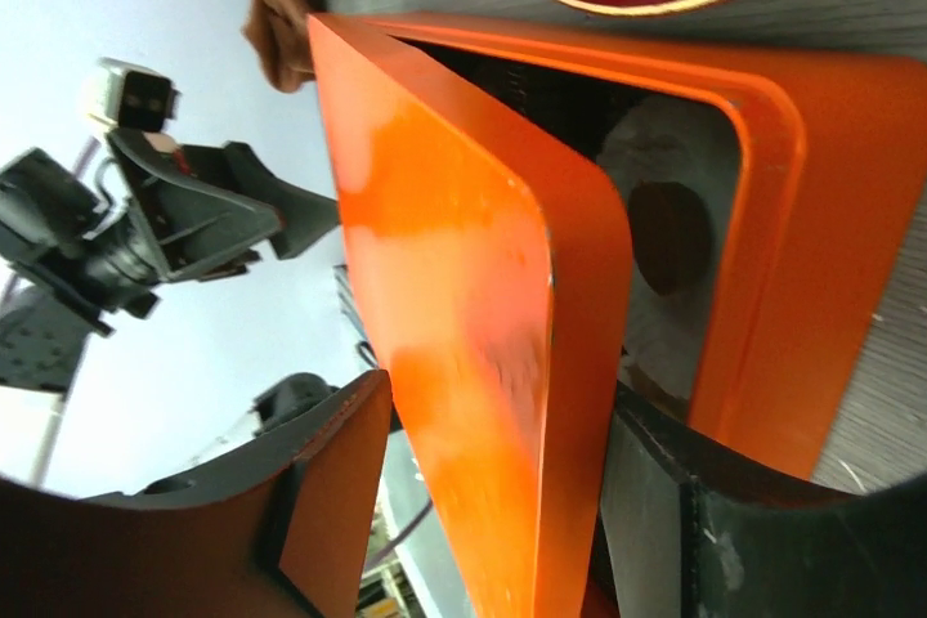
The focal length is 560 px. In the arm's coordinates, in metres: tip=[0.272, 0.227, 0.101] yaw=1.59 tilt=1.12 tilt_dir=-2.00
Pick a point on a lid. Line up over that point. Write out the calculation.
Lid: pixel (474, 322)
Where the gripper would land: (485, 383)
Error right in the picture ≈ 0.006 m
Error up in the picture ≈ 0.023 m
Picture right, in the arm's axes = (cos(yaw), sin(yaw)) = (cos(1.59), sin(1.59)) = (-0.019, 1.000)
Picture up, in the arm's axes = (-sin(yaw), cos(yaw)) = (-1.000, -0.019)
Move = error right × picture right + error up × picture up = 0.006 × (-0.019, 1.000) + 0.023 × (-1.000, -0.019) = (-0.023, 0.006) m
Goal = tip + move = (0.272, 0.227) + (-0.023, 0.006) = (0.249, 0.233) m
Distance to move = √((-0.023)² + 0.006²) = 0.024 m
Already lined up (within 0.02 m)? 0.024 ≥ 0.02, so no
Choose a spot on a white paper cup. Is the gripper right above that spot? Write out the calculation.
White paper cup: pixel (659, 142)
Where the gripper would land: (485, 383)
Error right in the picture ≈ -0.029 m (measured in the arm's xy plane; from this camera angle, the point appears right of the landing spot)
Error up in the picture ≈ 0.052 m
Picture right, in the arm's axes = (cos(yaw), sin(yaw)) = (cos(1.59), sin(1.59)) = (-0.019, 1.000)
Picture up, in the arm's axes = (-sin(yaw), cos(yaw)) = (-1.000, -0.019)
Move = error right × picture right + error up × picture up = -0.029 × (-0.019, 1.000) + 0.052 × (-1.000, -0.019) = (-0.051, -0.030) m
Goal = tip + move = (0.272, 0.227) + (-0.051, -0.030) = (0.221, 0.197) m
Distance to move = √((-0.051)² + (-0.030)²) = 0.059 m
Lined up (within 0.02 m)? 0.059 ≥ 0.02, so no
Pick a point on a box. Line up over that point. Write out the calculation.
Box: pixel (859, 195)
Where the gripper would land: (485, 383)
Error right in the picture ≈ 0.049 m
Error up in the picture ≈ 0.055 m
Picture right, in the arm's axes = (cos(yaw), sin(yaw)) = (cos(1.59), sin(1.59)) = (-0.019, 1.000)
Picture up, in the arm's axes = (-sin(yaw), cos(yaw)) = (-1.000, -0.019)
Move = error right × picture right + error up × picture up = 0.049 × (-0.019, 1.000) + 0.055 × (-1.000, -0.019) = (-0.056, 0.048) m
Goal = tip + move = (0.272, 0.227) + (-0.056, 0.048) = (0.216, 0.275) m
Distance to move = √((-0.056)² + 0.048²) = 0.074 m
Already lined up (within 0.02 m)? 0.074 ≥ 0.02, so no
